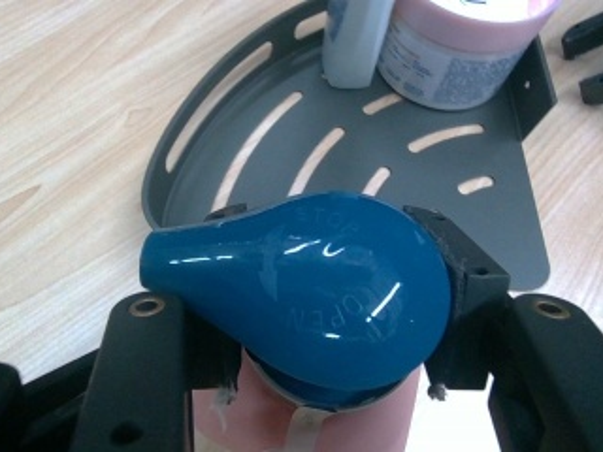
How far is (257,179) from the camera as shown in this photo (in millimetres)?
249

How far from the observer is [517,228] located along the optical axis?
0.806 ft

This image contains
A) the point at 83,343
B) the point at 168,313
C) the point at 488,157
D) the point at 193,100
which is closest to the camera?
the point at 168,313

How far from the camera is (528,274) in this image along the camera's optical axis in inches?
9.20

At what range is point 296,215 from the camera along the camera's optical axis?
8.0 centimetres

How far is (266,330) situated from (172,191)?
18.1 centimetres

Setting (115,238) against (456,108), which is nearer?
(115,238)

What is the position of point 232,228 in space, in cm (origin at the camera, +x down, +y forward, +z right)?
(0.1, 8.2, -1.4)

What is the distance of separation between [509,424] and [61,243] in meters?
0.231

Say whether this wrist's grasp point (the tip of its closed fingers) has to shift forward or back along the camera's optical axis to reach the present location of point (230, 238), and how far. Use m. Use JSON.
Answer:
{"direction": "back", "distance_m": 0.034}

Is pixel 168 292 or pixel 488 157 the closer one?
pixel 168 292

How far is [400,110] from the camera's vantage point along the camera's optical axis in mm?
278

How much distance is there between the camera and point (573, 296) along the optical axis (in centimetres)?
23.2

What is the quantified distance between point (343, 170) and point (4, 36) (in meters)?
0.265

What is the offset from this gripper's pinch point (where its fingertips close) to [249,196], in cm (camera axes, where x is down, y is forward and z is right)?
(-2.5, 13.0, -3.6)

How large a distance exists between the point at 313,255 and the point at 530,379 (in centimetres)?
3.9

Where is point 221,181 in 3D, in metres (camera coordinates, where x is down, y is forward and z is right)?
(-0.027, 0.247, -0.049)

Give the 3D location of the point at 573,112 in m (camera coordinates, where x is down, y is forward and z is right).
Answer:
(-0.079, 0.290, 0.189)

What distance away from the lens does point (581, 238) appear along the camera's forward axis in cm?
24.8

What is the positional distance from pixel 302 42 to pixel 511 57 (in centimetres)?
13.4

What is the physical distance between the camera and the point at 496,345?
7.8cm

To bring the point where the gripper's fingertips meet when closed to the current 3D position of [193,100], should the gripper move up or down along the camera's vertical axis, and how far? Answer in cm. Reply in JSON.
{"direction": "up", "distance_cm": 7.8}

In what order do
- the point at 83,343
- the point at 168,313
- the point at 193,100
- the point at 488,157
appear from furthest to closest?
the point at 488,157, the point at 193,100, the point at 83,343, the point at 168,313

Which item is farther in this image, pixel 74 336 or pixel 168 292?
pixel 74 336

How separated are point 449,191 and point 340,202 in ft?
0.629

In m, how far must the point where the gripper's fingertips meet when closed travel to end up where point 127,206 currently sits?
0.165

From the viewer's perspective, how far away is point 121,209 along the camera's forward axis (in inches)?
9.28
